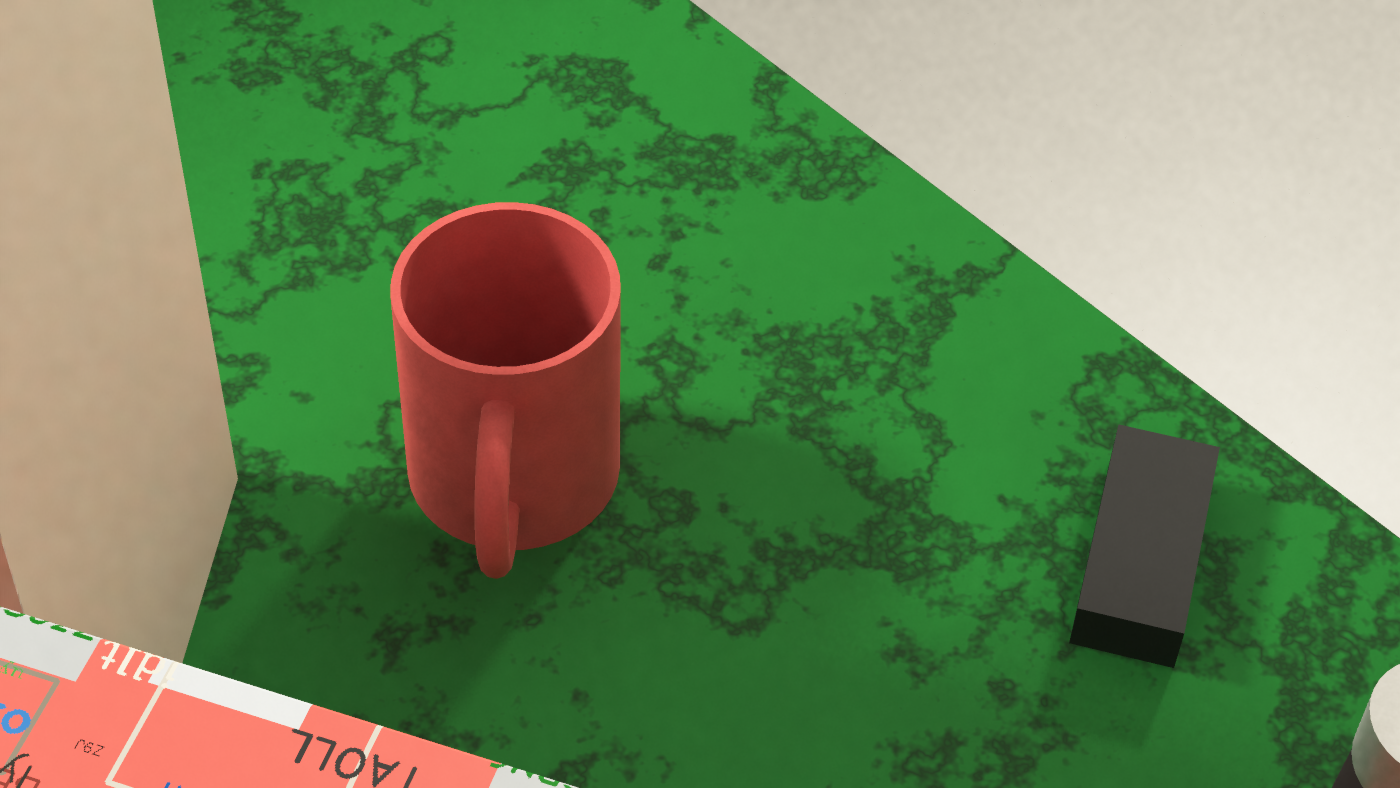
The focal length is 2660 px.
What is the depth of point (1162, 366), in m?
0.899
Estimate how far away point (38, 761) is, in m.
0.445
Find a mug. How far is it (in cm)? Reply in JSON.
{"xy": [512, 415], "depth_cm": 78.4}
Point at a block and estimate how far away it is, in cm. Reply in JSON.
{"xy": [1145, 546], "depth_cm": 82.7}
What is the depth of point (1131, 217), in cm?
220.7
